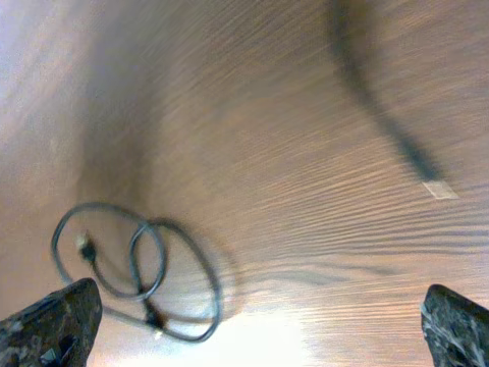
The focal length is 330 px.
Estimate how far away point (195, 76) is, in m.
0.264
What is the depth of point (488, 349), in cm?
7.0
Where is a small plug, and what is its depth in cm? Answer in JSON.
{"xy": [86, 246], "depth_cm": 41.4}
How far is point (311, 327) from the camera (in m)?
0.259
